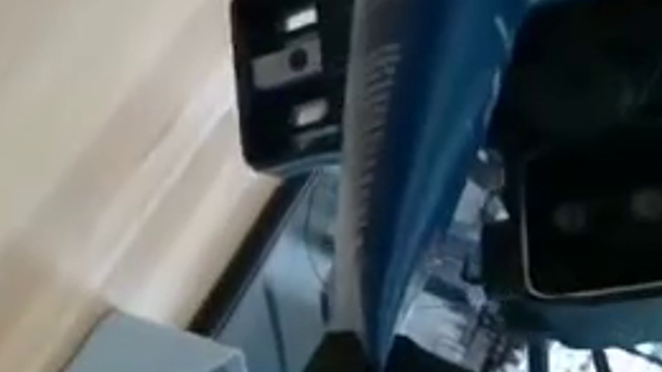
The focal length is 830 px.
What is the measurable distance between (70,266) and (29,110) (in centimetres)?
10.6

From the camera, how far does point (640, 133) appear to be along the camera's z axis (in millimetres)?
212

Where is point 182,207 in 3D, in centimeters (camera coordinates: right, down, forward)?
(-9.7, 1.5, 53.2)

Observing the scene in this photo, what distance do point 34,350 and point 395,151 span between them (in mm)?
364

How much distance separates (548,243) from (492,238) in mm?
16

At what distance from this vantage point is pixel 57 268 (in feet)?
1.381

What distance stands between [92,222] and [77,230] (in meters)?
0.012

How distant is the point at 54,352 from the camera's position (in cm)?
44.6

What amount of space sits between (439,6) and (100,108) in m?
0.310

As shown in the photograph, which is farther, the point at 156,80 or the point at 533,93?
the point at 156,80

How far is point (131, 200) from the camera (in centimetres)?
46.8

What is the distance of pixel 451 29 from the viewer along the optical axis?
127 millimetres

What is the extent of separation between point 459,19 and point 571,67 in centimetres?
8.7

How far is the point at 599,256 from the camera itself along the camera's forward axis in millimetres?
203

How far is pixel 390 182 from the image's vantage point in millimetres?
112

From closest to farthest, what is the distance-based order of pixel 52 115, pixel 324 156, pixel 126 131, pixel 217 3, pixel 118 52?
pixel 324 156, pixel 52 115, pixel 118 52, pixel 126 131, pixel 217 3

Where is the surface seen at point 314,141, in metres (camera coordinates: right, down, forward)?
(-0.005, -0.012, 0.230)

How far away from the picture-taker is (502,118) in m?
0.216

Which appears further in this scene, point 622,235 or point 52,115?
point 52,115

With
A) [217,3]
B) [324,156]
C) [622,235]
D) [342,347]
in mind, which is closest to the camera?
[342,347]

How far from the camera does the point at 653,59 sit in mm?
199

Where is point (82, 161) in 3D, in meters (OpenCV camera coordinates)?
(-0.124, -0.012, 0.410)

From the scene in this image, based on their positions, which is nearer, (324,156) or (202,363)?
(324,156)
